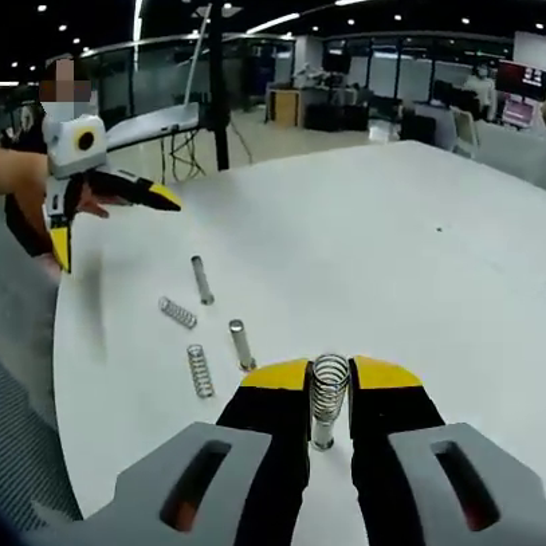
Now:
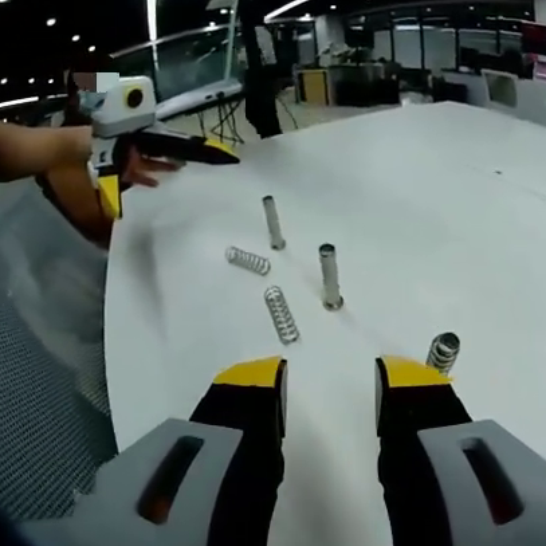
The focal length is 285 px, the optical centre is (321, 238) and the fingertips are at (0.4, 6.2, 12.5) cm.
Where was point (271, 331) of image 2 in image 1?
[191, 385]
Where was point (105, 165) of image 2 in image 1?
[56, 214]
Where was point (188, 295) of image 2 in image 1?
[125, 338]
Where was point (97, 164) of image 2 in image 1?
[50, 210]
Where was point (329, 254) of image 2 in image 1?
[238, 329]
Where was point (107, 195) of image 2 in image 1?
[57, 248]
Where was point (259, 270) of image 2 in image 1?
[186, 323]
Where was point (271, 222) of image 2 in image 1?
[200, 279]
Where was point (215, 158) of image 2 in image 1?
[158, 204]
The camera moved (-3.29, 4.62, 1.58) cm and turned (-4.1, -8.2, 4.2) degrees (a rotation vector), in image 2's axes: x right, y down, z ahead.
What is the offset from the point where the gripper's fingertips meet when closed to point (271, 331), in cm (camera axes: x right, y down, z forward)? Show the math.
Match in image 1: (191, 385)
Lens distortion: too large to triangulate
Depth ≈ 21.2 cm
Right of the camera ≈ -3.9 cm
Down from the camera ≈ 7.3 cm
From the fingertips = (right, down, depth) − fingertips = (-3.9, 7.3, 21.2) − (0.4, 6.2, 12.5) = (-4.3, 1.1, 8.7) cm
Would the fingertips close on that exact spot? no
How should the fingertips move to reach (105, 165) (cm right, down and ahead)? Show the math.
Match in image 1: (56, 214)
Lens distortion: too large to triangulate
Depth ≈ 20.7 cm
Right of the camera ≈ -20.6 cm
Down from the camera ≈ -6.9 cm
From the fingertips = (right, down, depth) − fingertips = (-20.6, -6.9, 20.7) − (0.4, 6.2, 12.5) = (-21.0, -13.1, 8.2) cm
Would the fingertips close on that exact spot? no
